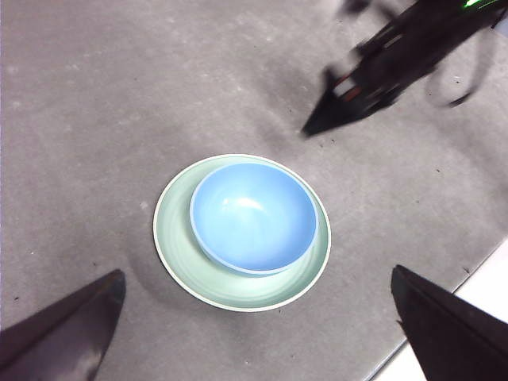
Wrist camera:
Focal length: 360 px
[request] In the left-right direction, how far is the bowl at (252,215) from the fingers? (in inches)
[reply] left by 0.4
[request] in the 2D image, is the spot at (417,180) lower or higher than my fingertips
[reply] higher
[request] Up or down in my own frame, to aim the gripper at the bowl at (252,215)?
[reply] down
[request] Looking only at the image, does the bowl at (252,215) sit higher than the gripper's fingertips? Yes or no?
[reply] yes
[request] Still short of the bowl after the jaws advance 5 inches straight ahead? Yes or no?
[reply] yes
